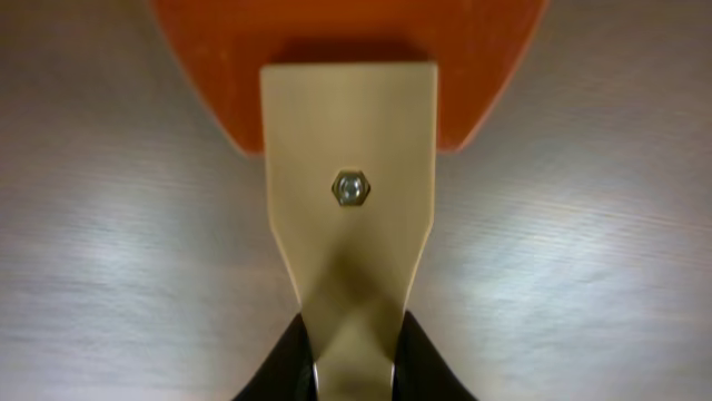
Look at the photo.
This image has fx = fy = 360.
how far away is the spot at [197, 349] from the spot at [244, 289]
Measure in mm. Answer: 39 mm
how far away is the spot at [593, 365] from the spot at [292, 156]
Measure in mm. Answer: 174 mm
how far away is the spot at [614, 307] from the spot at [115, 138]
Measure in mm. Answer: 191 mm
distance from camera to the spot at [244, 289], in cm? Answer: 13.2 cm
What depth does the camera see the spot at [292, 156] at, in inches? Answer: 2.7 in
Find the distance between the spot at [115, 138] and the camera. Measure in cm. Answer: 10.4 cm
